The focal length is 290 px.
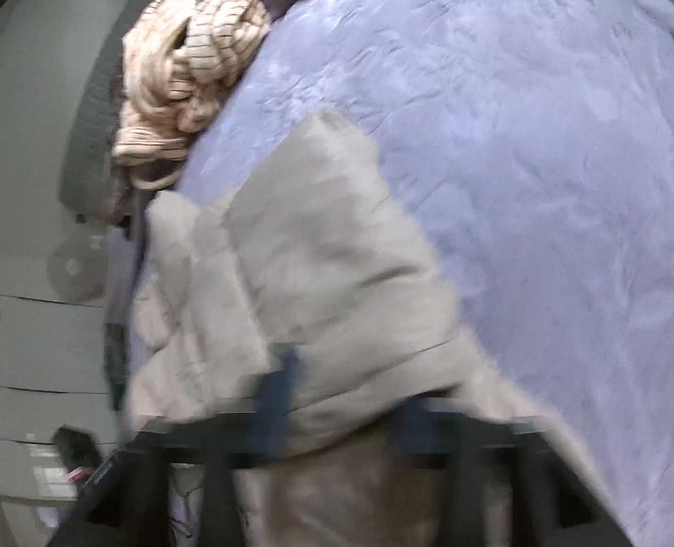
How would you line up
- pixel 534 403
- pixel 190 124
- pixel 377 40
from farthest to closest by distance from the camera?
1. pixel 190 124
2. pixel 377 40
3. pixel 534 403

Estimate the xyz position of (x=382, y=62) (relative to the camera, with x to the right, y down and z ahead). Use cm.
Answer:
(2.6, -12.5, 13.7)

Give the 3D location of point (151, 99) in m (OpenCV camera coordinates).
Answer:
(-0.290, -0.272, 0.321)

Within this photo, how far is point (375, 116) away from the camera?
13.7 centimetres

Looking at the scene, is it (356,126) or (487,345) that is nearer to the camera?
(487,345)

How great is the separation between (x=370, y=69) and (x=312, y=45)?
0.105 m

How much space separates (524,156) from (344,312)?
9.4 cm

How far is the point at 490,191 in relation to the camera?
0.330ft

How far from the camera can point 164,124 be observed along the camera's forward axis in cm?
36.6

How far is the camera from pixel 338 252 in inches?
4.25

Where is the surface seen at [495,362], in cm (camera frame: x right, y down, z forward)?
(6.1, 3.4, 9.6)

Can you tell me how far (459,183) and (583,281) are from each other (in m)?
0.063

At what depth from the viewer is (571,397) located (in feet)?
0.238

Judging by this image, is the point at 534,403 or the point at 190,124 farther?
the point at 190,124

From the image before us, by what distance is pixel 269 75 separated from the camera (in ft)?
0.802

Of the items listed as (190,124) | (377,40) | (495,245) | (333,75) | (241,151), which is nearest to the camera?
(495,245)

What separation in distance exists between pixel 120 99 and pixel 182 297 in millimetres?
420

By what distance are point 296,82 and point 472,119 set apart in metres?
0.166

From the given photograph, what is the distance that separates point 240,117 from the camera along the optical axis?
0.275 m

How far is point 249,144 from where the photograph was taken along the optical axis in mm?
245

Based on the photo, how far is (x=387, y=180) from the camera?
133 millimetres

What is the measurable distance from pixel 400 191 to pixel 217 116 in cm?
39.3

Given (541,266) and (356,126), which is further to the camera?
(356,126)
